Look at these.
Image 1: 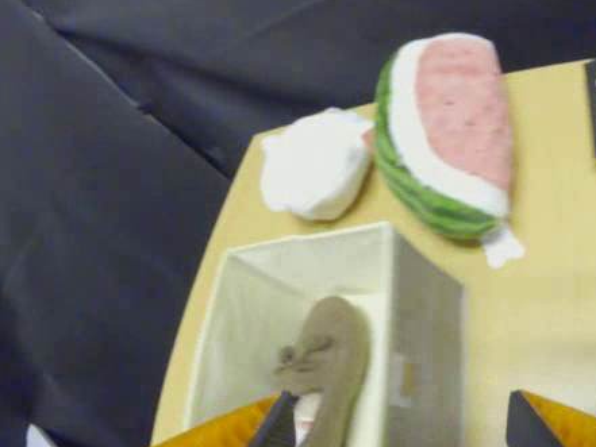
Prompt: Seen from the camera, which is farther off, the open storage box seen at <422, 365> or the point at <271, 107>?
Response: The point at <271, 107> is more distant.

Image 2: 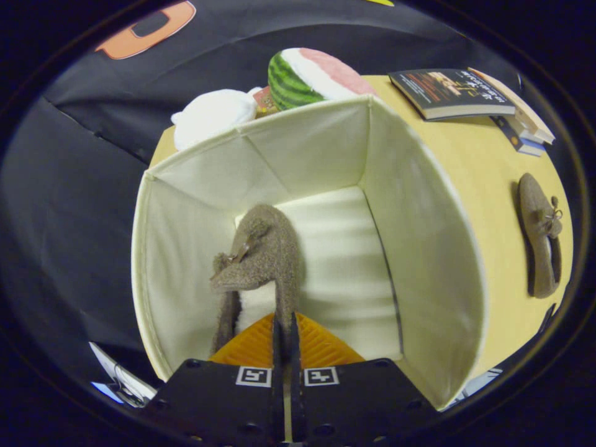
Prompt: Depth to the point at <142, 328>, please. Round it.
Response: Estimated at 8 cm.

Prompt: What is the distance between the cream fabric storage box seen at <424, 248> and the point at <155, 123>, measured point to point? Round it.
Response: About 83 cm apart.

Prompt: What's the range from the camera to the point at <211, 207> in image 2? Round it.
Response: It's about 22 cm away.

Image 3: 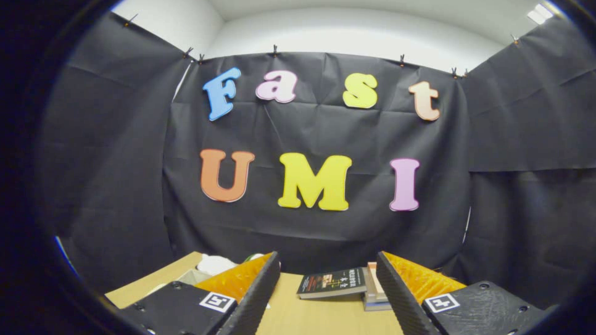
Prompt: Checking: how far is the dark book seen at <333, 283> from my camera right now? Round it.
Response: About 63 cm from the camera.

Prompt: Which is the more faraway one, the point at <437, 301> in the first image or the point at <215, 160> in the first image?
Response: The point at <215, 160> in the first image, it's more distant.

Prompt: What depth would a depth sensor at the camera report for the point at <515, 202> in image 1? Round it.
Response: 44 cm.

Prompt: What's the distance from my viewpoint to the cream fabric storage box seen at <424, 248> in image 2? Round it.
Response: 11 cm.

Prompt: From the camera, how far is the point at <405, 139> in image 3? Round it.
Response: The point at <405, 139> in image 3 sits about 95 cm away.

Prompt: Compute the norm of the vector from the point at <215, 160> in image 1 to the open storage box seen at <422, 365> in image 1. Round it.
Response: It's about 96 cm.

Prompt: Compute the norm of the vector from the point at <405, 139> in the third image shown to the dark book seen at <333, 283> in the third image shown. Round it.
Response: Close to 88 cm.

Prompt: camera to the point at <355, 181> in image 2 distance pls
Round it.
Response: 23 cm.

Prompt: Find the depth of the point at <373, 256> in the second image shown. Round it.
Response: Close to 21 cm.

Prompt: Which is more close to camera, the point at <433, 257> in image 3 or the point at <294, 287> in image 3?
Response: The point at <294, 287> in image 3, by the look of it.

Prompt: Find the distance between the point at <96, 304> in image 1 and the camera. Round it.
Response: Looks like 102 cm.

